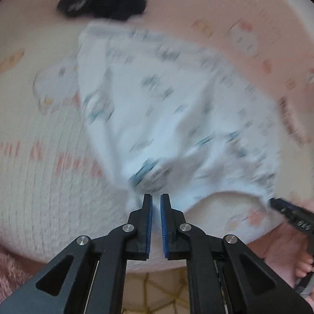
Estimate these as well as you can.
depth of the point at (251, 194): 18.3 cm
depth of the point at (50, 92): 13.8 cm
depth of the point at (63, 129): 13.4 cm
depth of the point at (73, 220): 11.4 cm
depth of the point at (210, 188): 15.9 cm
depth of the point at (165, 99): 17.2 cm
